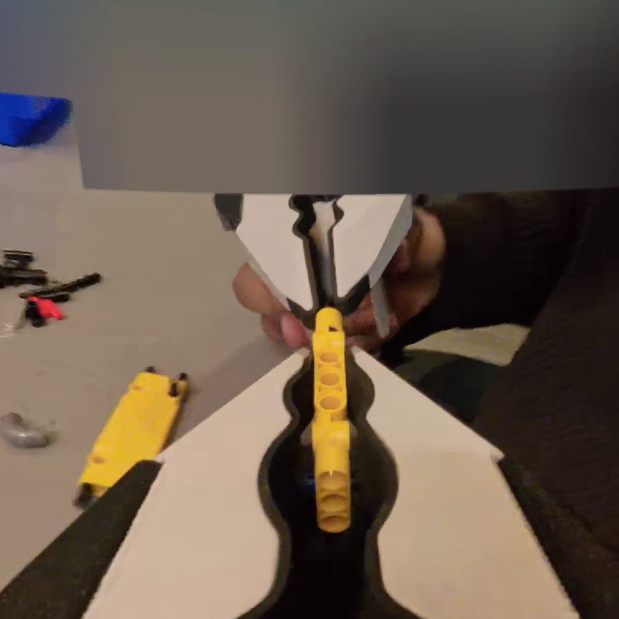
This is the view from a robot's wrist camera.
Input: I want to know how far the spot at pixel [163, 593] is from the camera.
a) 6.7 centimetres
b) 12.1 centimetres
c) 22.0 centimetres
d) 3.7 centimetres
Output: a)
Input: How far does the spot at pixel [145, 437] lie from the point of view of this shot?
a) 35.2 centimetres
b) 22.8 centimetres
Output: b)
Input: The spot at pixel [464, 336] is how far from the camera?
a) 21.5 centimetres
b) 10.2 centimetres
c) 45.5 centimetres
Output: c)
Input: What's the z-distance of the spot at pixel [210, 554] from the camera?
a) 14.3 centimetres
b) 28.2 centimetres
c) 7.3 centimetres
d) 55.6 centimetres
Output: c)
